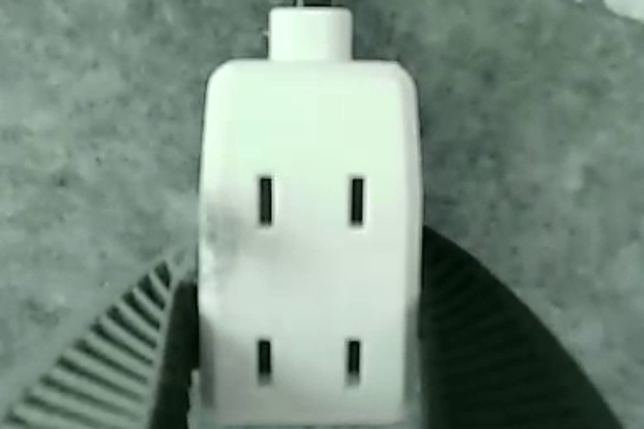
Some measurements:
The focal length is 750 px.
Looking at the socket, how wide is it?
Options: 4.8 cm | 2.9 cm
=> 2.9 cm
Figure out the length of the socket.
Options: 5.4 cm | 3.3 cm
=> 5.4 cm
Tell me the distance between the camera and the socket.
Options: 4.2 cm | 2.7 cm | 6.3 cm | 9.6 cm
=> 9.6 cm
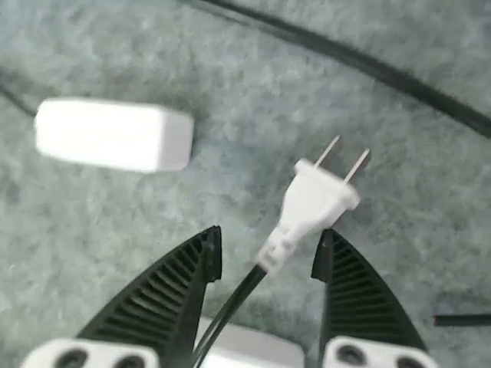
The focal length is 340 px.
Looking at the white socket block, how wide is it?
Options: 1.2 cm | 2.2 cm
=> 2.2 cm
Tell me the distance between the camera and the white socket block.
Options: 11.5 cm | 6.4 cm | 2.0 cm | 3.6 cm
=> 11.5 cm
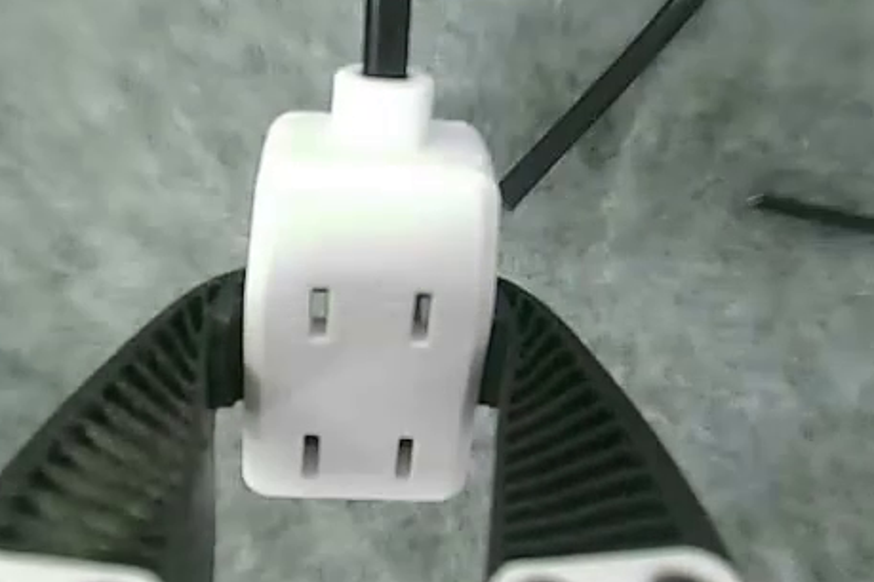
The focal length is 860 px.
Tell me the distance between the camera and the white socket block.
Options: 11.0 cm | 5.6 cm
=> 11.0 cm
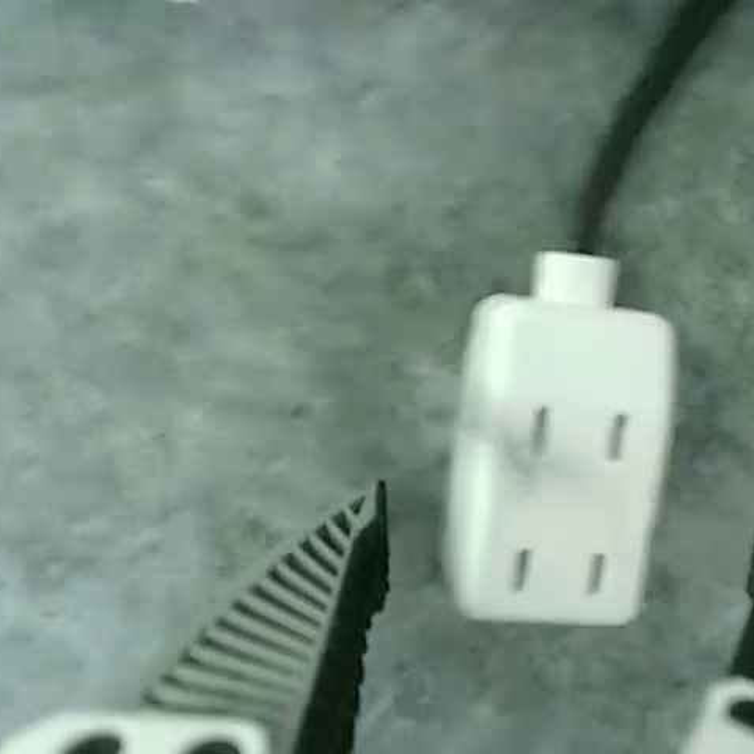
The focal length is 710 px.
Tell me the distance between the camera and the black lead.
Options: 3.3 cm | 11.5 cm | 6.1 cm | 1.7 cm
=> 11.5 cm
